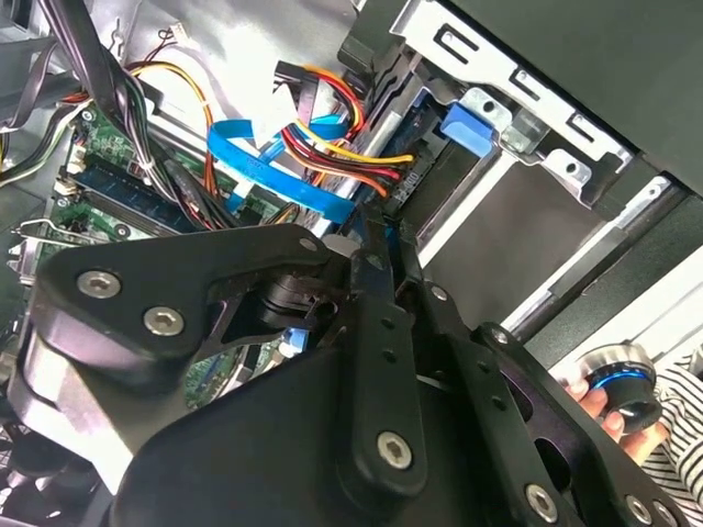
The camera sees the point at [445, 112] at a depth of 5.5 in.
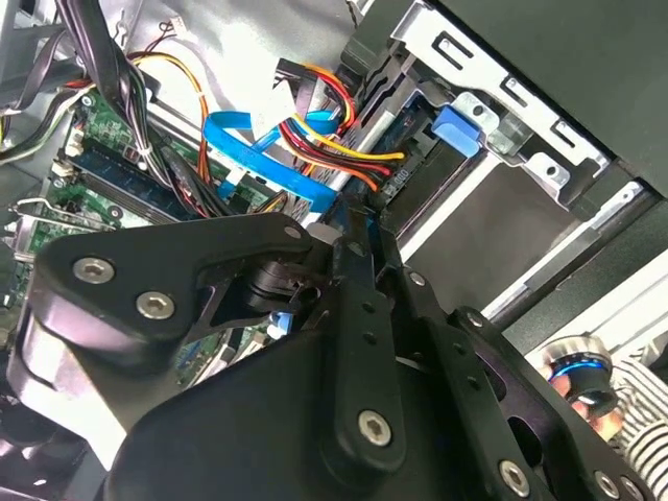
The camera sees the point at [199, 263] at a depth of 3.3 in.
